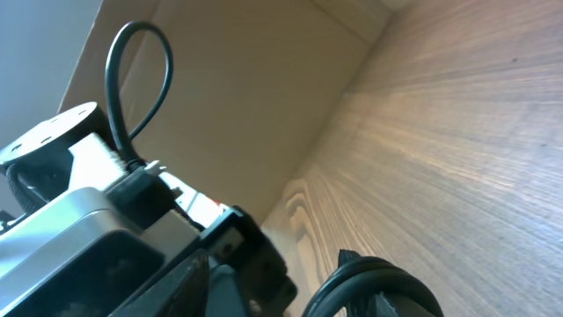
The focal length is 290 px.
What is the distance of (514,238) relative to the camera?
9.36 inches

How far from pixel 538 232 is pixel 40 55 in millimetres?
1245

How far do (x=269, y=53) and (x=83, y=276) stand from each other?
33.22 inches

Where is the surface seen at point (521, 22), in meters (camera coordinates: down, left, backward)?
(-0.172, -0.309, -0.360)

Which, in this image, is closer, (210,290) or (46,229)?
(46,229)

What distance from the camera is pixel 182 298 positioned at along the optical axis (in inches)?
2.71

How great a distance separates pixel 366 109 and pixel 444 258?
434mm

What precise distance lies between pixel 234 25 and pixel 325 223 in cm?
62.1

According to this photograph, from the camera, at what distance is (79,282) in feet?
0.281

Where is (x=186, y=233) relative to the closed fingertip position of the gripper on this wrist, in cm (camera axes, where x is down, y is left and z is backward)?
(0.3, 4.5, -4.5)

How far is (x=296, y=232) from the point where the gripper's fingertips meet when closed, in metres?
0.580

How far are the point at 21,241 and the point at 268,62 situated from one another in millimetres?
840

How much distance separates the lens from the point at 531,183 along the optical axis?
0.248m

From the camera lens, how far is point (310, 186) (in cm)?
74.1

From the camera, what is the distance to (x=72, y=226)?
0.266 ft

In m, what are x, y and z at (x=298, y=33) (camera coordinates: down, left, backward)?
(-0.372, -0.060, -0.849)

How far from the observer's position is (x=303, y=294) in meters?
0.492

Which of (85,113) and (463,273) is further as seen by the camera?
(463,273)

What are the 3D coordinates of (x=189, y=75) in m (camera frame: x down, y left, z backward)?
(-0.246, 0.266, -0.851)

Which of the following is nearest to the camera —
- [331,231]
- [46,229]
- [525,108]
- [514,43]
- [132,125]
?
[46,229]

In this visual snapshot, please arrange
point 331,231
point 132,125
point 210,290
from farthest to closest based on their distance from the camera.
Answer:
point 132,125 → point 331,231 → point 210,290

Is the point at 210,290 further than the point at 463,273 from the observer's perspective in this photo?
No

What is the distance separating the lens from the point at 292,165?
0.934 m

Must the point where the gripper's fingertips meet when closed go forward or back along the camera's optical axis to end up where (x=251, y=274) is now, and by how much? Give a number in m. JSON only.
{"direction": "forward", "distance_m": 0.063}

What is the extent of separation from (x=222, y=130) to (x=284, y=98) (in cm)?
21.9

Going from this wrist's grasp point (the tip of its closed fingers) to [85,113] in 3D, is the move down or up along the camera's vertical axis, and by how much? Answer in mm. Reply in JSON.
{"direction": "up", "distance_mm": 60}

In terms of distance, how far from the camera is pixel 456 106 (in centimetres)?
38.8
